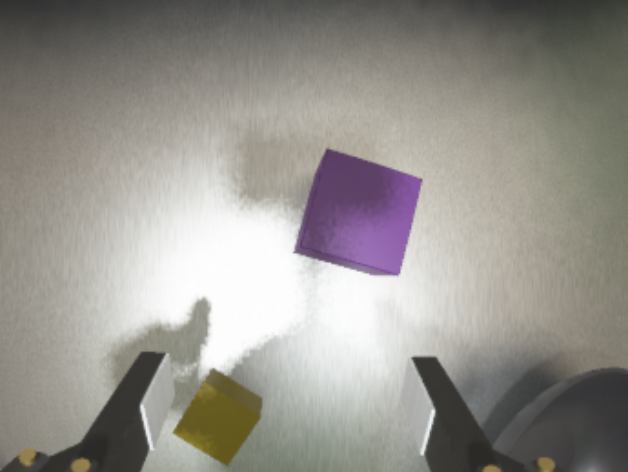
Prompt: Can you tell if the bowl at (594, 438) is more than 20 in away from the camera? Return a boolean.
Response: false

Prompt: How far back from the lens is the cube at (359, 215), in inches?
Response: It's 8.2 in away.

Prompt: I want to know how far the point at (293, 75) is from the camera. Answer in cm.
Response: Estimated at 26.8 cm.

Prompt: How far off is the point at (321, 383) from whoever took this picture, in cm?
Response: 25.1 cm, roughly.

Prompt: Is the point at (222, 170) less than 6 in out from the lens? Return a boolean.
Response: false

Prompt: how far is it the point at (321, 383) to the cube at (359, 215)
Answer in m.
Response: About 0.112 m.

